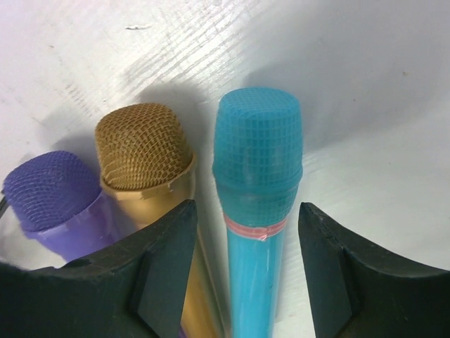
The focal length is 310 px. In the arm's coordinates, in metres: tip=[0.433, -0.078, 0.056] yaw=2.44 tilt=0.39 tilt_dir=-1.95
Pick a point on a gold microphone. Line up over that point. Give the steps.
Gold microphone: at (146, 155)
Where the gripper would land: (246, 205)
Offset right in the picture: about -0.047 m
Offset up in the picture: about 0.025 m
Picture right, in the arm's axes = (cos(yaw), sin(yaw)) = (cos(2.44), sin(2.44)) = (-0.764, 0.645)
Picture up, in the arm's axes = (-sin(yaw), cos(yaw)) = (-0.645, -0.764)
Move = offset right * picture right + offset up * picture up = -0.047 * (-0.764, 0.645) + 0.025 * (-0.645, -0.764) = (0.020, -0.049) m
Target = tip + move = (0.433, -0.078) + (0.020, -0.049) = (0.453, -0.127) m
Length of the move = sqrt(0.020^2 + (-0.049)^2) = 0.053 m
Lined up to begin with (within 0.02 m)? 0.053 >= 0.02, so no
